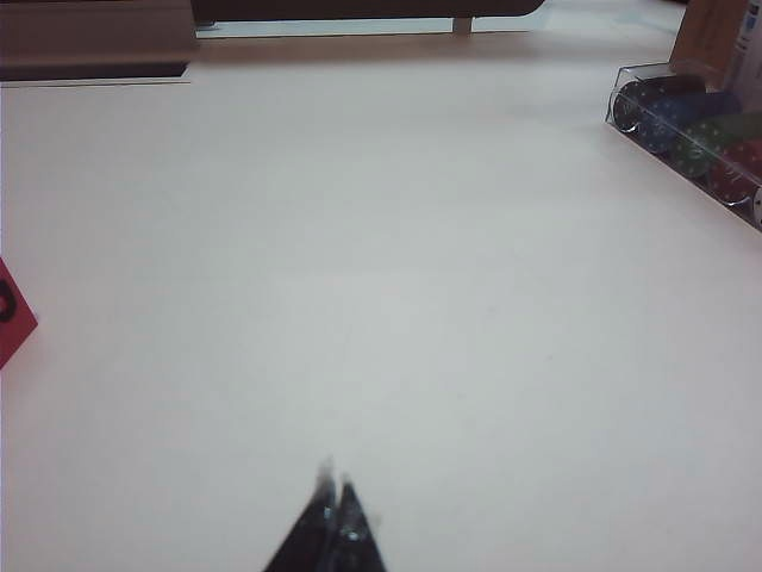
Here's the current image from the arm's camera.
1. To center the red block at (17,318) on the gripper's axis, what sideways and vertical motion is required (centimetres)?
17.8 cm to the left; 7.4 cm down
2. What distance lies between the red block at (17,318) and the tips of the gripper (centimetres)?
24.8 cm
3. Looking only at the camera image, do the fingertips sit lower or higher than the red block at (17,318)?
lower
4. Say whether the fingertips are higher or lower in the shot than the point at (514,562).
higher
